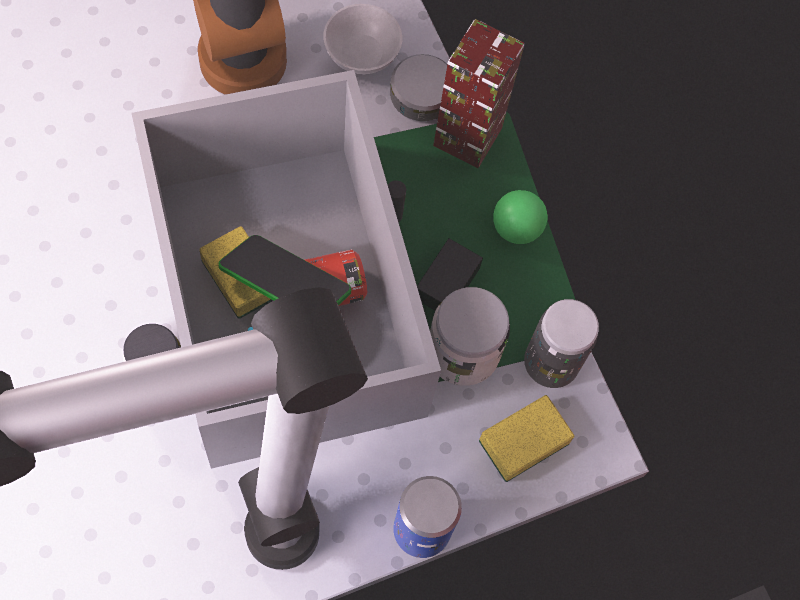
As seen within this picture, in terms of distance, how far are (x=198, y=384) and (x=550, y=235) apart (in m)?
0.792

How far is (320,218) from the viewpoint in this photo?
1576 millimetres

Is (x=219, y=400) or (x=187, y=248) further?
(x=187, y=248)

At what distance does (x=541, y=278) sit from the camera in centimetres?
156.5

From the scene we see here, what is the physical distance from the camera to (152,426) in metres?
1.465

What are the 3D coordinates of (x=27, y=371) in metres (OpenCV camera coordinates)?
(-0.438, 0.084, 1.481)

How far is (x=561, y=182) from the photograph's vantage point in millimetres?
2509

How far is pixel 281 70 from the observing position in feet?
5.356

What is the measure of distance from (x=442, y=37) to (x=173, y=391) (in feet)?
6.098

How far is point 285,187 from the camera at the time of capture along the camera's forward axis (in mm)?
1589

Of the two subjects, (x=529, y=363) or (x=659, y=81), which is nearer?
(x=529, y=363)

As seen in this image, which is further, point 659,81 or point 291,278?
point 659,81

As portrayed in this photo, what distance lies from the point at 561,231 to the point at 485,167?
2.868ft

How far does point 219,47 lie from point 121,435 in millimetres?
483

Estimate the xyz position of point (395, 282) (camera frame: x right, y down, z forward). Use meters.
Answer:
(-0.005, -0.020, 1.433)

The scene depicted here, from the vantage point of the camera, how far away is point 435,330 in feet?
4.705

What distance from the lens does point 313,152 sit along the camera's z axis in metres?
1.599
